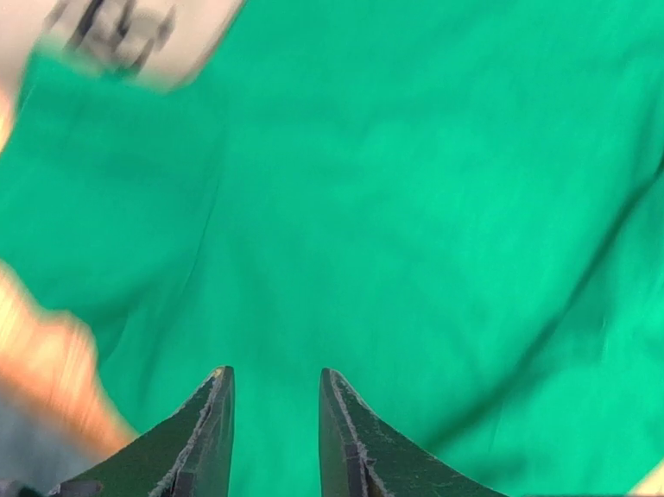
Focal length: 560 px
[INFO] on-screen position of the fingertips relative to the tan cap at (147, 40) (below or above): Below
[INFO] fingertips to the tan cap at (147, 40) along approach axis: 23 centimetres
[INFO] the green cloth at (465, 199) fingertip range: 21 centimetres
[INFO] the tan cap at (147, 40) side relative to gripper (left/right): Left
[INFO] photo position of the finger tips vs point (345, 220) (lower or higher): Lower
